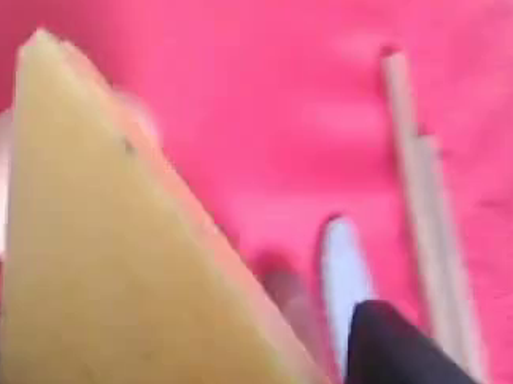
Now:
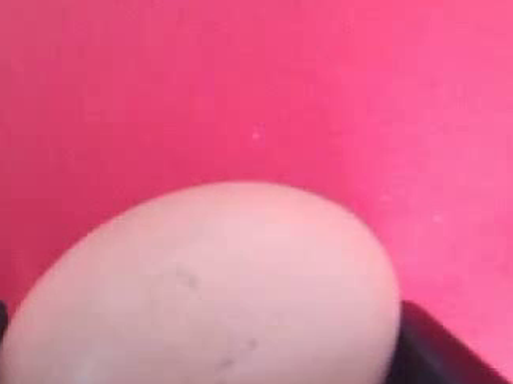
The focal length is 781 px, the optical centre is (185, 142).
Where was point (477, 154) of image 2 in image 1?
[206, 79]
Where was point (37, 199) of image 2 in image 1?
out of view
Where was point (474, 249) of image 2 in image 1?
[209, 125]
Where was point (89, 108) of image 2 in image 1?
[1, 71]
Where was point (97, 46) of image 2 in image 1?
[2, 39]
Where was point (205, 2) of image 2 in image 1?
[58, 13]
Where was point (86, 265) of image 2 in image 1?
[12, 117]
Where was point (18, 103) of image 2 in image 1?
out of view
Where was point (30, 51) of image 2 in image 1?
out of view
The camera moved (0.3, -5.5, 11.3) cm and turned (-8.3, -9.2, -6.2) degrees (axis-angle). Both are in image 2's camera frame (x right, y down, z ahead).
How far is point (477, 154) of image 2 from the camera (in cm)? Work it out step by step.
Same point in image 1: (206, 79)
Lens distortion: small
Without the rotation = (206, 79) rotated by (8.3, 9.2, 6.2) degrees = (348, -30)
Shift in y = -30 - 154 = -184 px
Pixels from centre = -30 - 142 = -172 px
Depth = (focal length * move down - pixels from centre * move ahead) / shift = (781 * (-5.5) - (-172) * 11.3) / (-184) = (-4295.5 - (-1943.6)) / (-184) = -2351.9 / (-184) = 12.8 cm
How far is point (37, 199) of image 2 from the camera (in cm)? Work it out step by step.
Same point in image 1: out of view, so can't triangulate
Depth ≈ 12.8 cm
